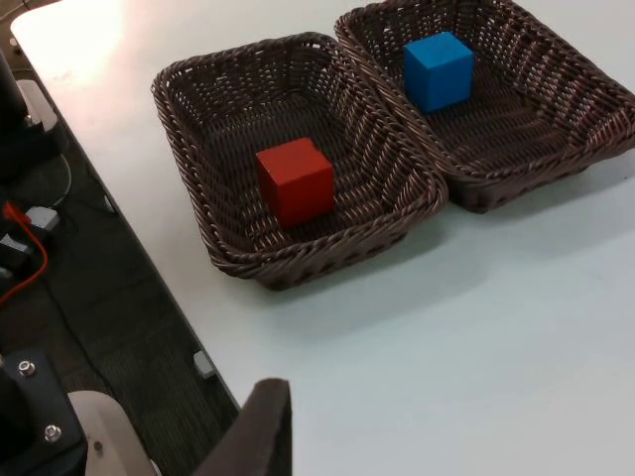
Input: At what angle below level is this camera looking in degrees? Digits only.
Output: 47
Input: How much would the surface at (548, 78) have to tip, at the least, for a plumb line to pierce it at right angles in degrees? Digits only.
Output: 71
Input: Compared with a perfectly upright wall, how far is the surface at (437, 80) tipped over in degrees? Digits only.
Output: 2
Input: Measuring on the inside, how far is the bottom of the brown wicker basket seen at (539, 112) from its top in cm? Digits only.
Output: 6
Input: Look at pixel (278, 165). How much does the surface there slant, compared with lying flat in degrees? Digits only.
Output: 4
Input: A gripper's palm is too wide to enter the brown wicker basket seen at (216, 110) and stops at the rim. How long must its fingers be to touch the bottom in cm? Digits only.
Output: 5
